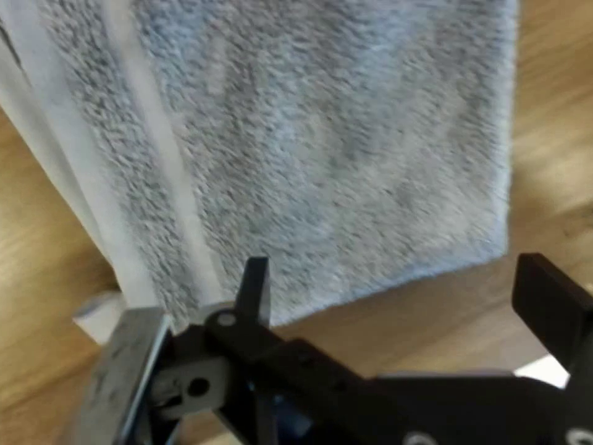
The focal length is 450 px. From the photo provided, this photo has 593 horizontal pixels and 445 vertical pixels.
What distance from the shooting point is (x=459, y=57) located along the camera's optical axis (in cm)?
17.5

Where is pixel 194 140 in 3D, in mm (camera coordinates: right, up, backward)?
(-39, 31, -176)

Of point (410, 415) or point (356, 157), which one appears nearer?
point (410, 415)

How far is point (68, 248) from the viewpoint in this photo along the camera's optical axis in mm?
196

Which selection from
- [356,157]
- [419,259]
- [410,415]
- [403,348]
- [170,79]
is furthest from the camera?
[403,348]

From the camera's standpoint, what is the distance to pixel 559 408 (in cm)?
7.3

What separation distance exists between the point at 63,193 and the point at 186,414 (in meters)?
0.111

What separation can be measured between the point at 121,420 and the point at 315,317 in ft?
0.514

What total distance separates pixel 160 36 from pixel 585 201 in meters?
0.208

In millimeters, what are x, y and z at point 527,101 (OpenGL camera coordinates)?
(99, 52, -189)

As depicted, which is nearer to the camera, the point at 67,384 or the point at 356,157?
the point at 356,157

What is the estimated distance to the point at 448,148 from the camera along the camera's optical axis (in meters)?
0.193

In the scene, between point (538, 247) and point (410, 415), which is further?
point (538, 247)

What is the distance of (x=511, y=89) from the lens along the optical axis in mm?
184

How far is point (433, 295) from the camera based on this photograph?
0.781 feet

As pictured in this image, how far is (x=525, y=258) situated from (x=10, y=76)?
187mm

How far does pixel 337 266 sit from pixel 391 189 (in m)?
0.046

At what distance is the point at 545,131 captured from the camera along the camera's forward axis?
19.8cm

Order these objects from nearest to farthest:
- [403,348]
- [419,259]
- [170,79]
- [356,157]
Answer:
[170,79], [356,157], [419,259], [403,348]

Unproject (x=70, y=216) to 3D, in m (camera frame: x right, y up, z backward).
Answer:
(-0.091, 0.003, -0.188)

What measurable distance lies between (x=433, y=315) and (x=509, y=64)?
0.436 ft

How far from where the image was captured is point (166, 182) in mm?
183

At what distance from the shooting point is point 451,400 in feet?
0.285
